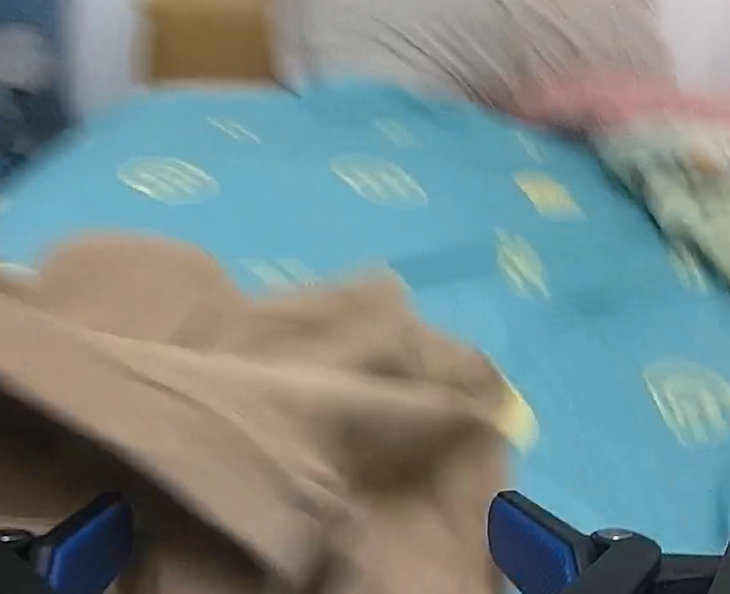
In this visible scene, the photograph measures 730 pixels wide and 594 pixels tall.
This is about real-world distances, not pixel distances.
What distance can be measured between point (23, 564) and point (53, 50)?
125.7 cm

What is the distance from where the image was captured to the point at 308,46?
0.920 meters

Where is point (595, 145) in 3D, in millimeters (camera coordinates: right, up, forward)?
(318, 210, 832)

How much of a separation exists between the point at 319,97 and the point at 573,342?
552 mm

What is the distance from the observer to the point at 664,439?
36.8 cm

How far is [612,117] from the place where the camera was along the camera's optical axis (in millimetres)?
798

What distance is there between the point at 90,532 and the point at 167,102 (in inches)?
33.76

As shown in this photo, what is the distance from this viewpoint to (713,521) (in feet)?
1.007

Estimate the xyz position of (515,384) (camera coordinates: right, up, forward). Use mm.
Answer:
(90, -51, 374)

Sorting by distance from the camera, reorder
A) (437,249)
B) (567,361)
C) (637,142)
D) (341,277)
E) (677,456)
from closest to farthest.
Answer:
(677,456) < (567,361) < (341,277) < (437,249) < (637,142)

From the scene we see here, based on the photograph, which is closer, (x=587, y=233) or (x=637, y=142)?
(x=587, y=233)

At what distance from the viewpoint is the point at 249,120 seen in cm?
79.7

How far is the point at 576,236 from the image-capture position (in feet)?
1.987

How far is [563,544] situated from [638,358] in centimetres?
37.5

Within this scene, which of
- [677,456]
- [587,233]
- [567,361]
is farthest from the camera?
[587,233]

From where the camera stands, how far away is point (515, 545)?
119 millimetres

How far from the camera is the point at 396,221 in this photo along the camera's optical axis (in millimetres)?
559

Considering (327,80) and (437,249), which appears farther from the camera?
(327,80)

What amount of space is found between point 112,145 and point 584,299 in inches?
20.90

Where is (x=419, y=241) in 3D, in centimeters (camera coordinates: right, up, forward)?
(4.5, 4.6, 53.0)

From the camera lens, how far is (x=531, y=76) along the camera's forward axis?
0.940m

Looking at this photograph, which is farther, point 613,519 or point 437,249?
point 437,249

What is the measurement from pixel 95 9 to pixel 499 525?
4.103 feet
